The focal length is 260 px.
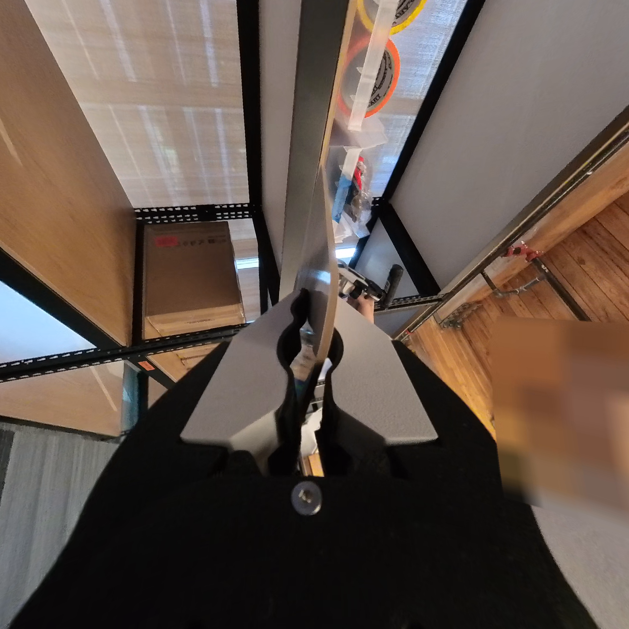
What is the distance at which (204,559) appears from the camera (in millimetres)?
43

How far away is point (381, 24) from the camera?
316 millimetres

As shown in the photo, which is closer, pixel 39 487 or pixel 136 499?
pixel 136 499

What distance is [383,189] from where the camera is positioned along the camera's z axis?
1324mm

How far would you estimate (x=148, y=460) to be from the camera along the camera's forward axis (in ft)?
0.197

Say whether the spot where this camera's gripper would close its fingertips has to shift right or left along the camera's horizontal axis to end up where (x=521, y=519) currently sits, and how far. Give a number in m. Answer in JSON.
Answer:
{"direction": "right", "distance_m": 0.040}

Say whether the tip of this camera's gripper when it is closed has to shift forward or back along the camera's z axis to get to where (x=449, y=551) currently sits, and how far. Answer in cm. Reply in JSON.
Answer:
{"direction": "back", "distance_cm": 10.9}

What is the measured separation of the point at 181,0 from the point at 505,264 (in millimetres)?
2557

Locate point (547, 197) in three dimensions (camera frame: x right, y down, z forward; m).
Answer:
(0.618, -0.310, 0.698)

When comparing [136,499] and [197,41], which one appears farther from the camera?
[197,41]

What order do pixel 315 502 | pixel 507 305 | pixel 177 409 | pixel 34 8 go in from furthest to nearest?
pixel 507 305, pixel 34 8, pixel 177 409, pixel 315 502

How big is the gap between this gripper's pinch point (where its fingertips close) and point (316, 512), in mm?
116

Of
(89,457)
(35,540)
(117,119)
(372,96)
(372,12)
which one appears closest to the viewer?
(372,12)

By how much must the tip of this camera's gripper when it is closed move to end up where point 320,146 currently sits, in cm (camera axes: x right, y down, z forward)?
(1.0, -25.5, 27.0)

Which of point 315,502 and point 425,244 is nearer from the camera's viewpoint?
point 315,502

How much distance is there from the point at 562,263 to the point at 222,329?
8.587 feet

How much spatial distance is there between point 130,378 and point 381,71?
2.620 m

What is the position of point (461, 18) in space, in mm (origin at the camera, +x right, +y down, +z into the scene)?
(450, -906, 807)

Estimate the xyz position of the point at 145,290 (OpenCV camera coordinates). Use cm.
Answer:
(-60.4, -8.5, 94.5)

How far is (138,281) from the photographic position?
3.112 feet

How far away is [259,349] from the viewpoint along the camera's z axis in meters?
0.092

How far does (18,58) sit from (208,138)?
465mm

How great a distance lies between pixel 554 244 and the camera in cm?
210.7

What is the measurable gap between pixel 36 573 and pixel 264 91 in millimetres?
1976

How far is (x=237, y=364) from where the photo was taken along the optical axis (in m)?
0.086

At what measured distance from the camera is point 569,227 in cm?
191.0
